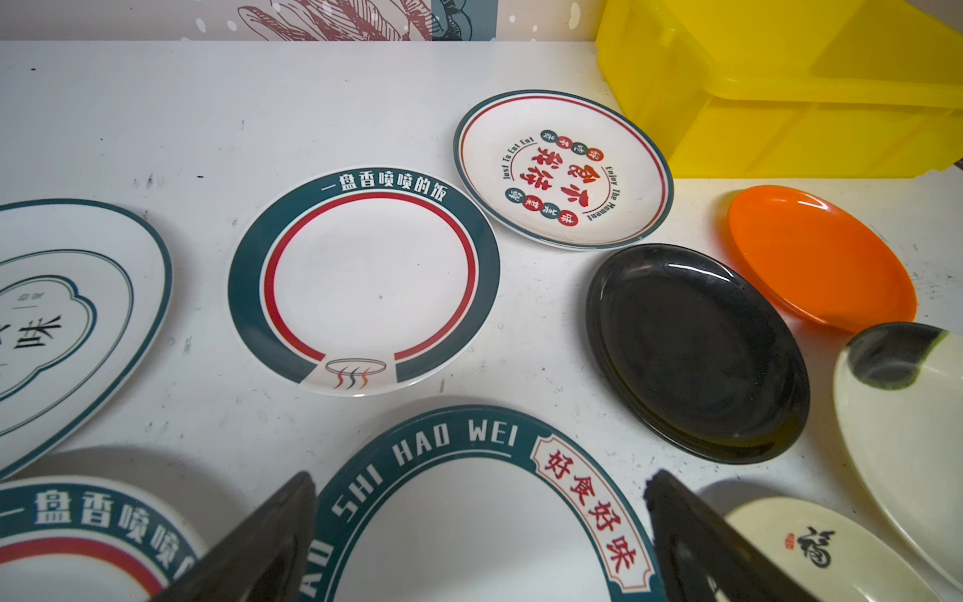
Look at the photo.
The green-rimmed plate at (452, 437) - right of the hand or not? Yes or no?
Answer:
no
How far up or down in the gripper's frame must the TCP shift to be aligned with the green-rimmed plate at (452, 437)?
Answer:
down: 6.3 centimetres
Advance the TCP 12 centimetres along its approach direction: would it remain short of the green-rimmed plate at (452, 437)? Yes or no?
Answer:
no
